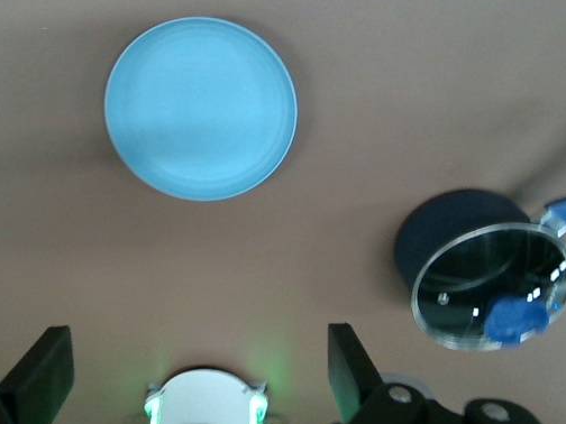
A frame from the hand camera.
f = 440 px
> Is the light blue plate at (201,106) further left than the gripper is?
yes
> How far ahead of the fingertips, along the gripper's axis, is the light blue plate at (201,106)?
For the fingertips to be even with the light blue plate at (201,106), the arm must advance 12.4 in.
